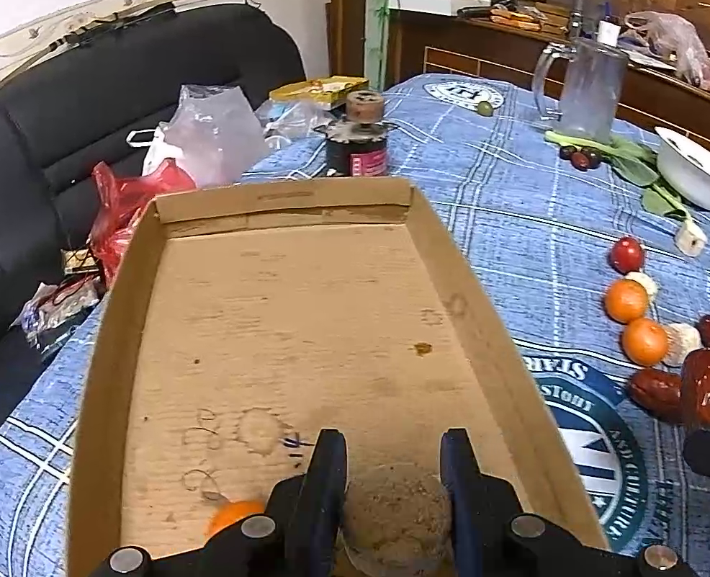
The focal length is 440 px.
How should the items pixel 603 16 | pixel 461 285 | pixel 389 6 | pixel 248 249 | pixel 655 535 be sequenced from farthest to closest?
pixel 389 6
pixel 603 16
pixel 248 249
pixel 461 285
pixel 655 535

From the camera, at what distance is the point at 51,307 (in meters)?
0.734

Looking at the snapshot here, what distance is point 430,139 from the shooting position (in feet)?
1.588

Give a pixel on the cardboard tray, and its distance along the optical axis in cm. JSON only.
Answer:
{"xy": [297, 315], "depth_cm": 26.8}

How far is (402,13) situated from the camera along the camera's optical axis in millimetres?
1171

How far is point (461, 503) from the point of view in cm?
8.4

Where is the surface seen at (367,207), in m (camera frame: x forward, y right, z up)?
(0.346, 0.009, 0.064)

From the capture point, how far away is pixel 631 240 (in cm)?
30.6

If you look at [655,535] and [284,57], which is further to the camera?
[284,57]

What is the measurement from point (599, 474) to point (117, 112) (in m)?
1.122

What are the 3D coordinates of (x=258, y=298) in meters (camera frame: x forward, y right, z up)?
(0.278, -0.062, -0.006)

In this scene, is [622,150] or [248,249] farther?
[622,150]

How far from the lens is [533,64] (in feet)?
3.189

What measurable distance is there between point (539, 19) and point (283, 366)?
1.197m

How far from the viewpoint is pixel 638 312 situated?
0.851 feet

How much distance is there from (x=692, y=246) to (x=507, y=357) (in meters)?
0.287

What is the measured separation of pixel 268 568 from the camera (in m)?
0.068

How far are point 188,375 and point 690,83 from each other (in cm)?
114.7
